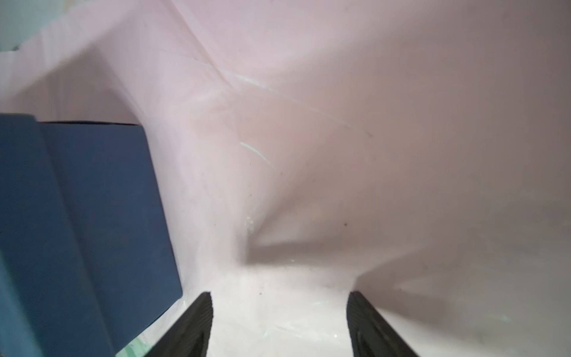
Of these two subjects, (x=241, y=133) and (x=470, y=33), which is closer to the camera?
(x=470, y=33)

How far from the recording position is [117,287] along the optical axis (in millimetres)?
121

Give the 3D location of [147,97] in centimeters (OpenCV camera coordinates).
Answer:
(-8.4, -5.5, 12.7)

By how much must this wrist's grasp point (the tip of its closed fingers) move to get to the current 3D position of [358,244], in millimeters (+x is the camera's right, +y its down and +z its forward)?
(38, -26, 1)

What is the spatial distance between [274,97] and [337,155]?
3.9cm

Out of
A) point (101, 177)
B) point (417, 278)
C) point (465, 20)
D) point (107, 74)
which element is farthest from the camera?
point (107, 74)

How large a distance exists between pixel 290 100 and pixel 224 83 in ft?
0.120

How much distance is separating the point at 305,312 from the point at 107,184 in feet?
0.444

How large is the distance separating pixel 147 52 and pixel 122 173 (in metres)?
0.070

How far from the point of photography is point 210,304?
0.088 metres

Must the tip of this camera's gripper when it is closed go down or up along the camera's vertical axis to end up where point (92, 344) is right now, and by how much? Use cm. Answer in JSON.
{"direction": "down", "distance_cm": 2.9}

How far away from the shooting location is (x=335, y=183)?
0.093 metres

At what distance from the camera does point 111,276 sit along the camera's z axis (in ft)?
0.386

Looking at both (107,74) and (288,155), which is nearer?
(288,155)

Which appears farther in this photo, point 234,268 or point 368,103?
point 234,268

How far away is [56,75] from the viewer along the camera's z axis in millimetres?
165

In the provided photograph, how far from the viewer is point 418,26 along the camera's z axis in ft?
0.226

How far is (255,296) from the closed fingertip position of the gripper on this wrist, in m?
0.042

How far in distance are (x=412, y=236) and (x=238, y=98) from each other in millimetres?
100

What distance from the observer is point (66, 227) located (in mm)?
101

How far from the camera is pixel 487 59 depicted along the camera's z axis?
6.4 cm

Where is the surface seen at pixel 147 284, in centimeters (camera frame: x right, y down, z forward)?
(-9.1, 6.1, 13.7)

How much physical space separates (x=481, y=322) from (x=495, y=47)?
96mm

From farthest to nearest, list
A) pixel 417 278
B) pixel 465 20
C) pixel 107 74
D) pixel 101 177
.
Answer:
pixel 107 74 > pixel 101 177 > pixel 417 278 > pixel 465 20

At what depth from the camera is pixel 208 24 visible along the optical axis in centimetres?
9.8

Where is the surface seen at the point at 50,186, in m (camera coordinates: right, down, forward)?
(-0.110, -0.002, 0.096)

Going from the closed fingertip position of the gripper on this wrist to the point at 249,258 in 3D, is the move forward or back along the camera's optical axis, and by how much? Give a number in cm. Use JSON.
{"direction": "forward", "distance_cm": 3.1}
